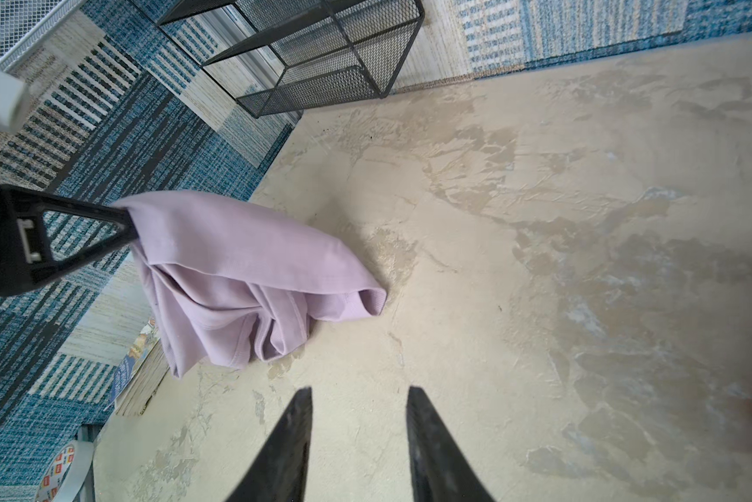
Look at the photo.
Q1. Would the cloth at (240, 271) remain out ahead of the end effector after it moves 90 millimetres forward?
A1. Yes.

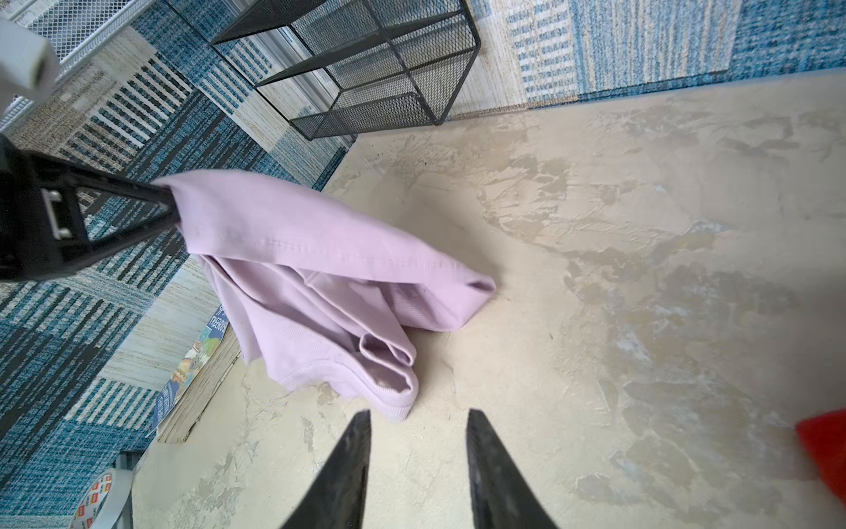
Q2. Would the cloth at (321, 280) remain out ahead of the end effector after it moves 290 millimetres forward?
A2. No.

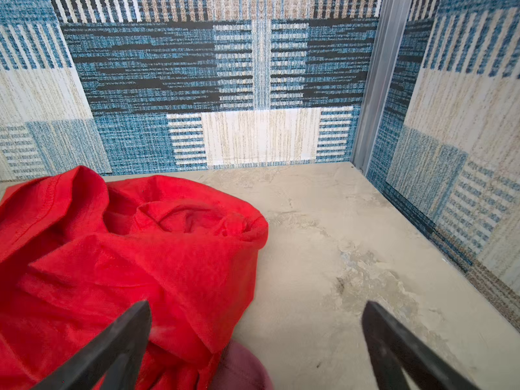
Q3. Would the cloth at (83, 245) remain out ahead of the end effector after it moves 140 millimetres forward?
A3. No.

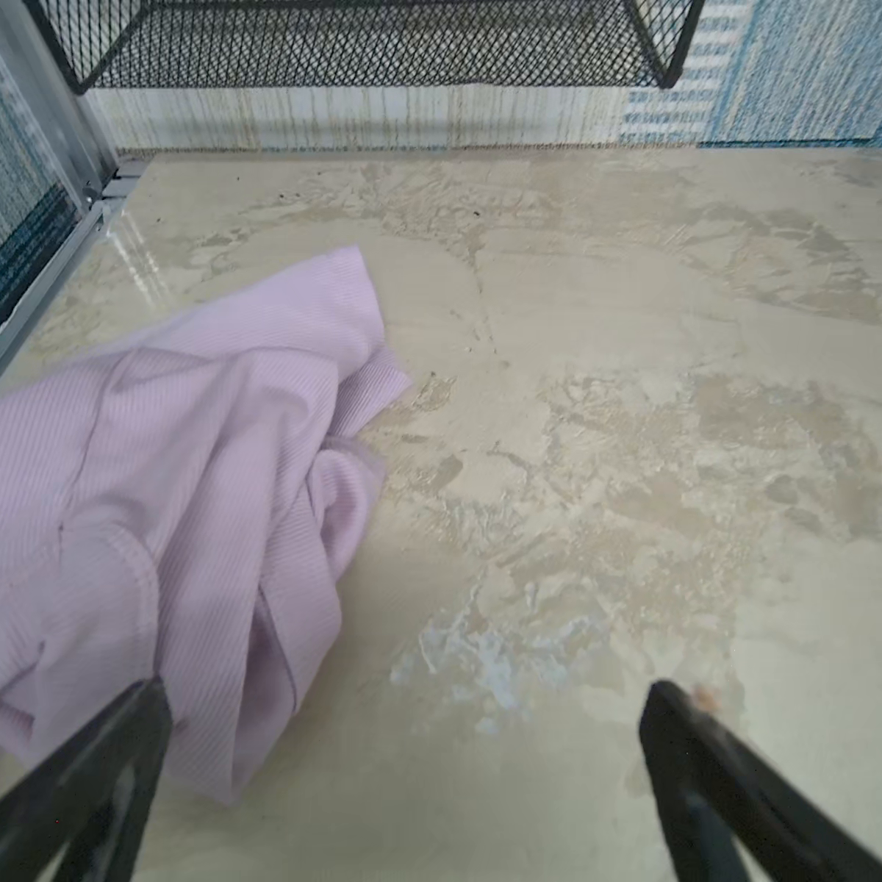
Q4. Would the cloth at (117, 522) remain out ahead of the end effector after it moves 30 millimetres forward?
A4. Yes.

